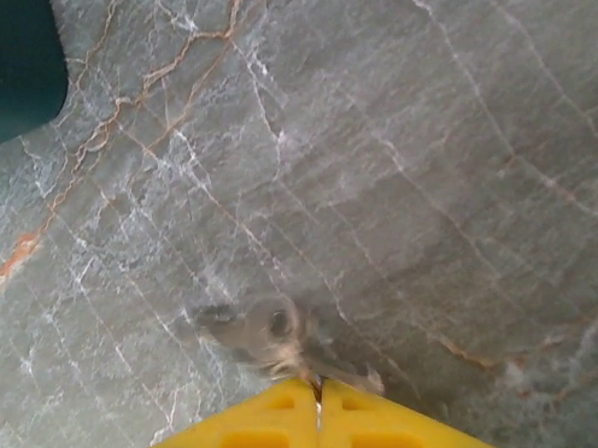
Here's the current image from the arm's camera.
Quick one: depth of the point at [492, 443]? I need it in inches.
3.2 inches
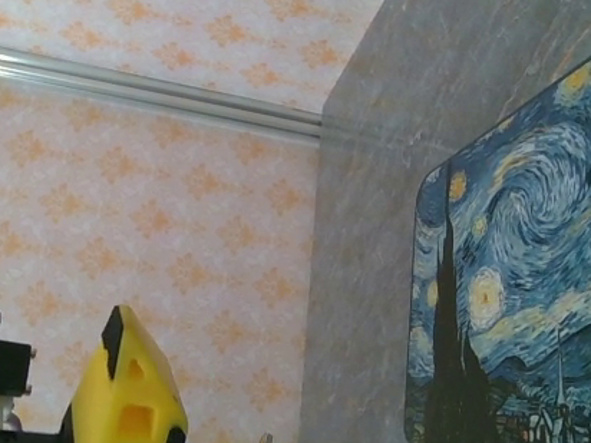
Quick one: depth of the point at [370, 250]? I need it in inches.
21.2 inches
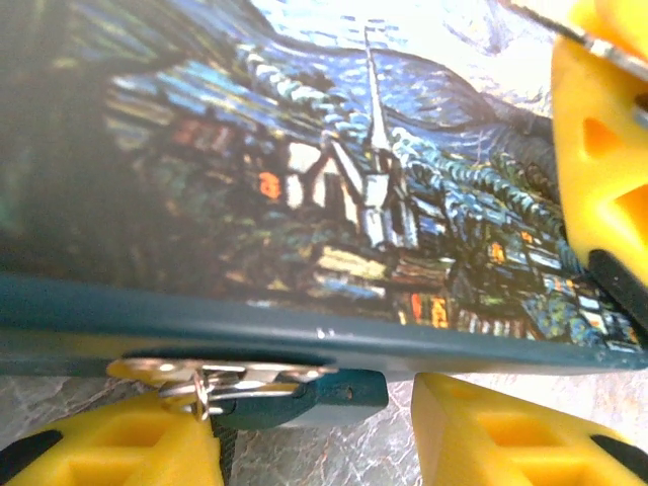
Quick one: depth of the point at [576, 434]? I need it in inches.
2.5 inches
